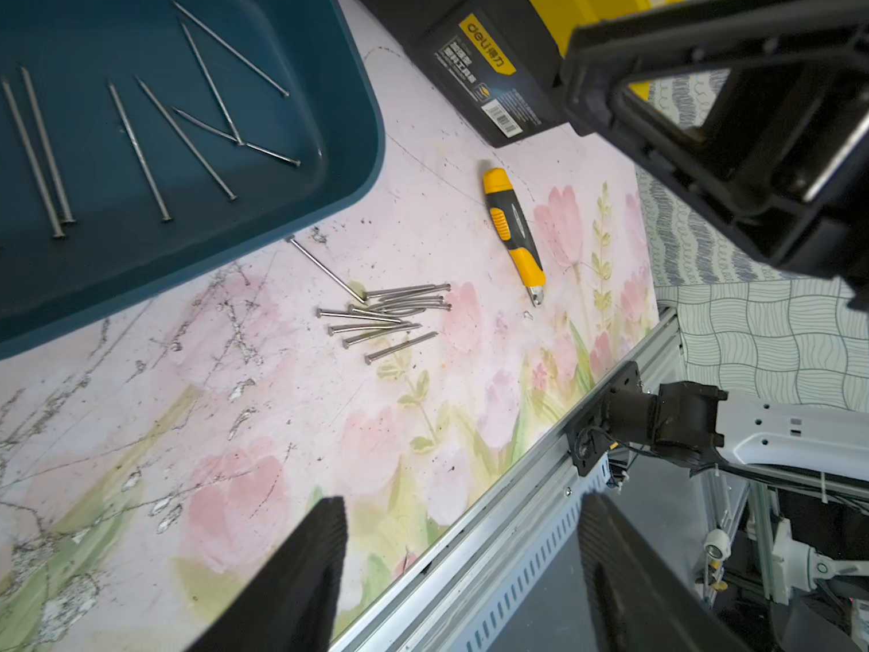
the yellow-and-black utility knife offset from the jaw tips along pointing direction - 331 mm
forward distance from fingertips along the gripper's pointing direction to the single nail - 200 mm
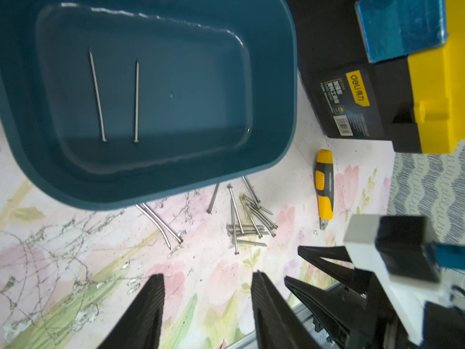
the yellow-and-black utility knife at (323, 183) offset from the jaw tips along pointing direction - 248 mm
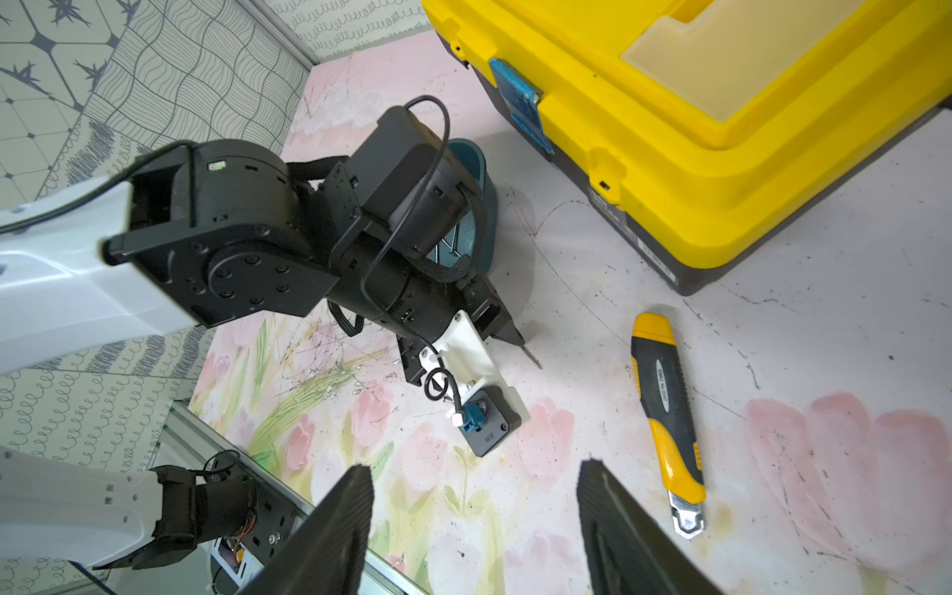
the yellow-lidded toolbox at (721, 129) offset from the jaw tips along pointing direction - 100 mm
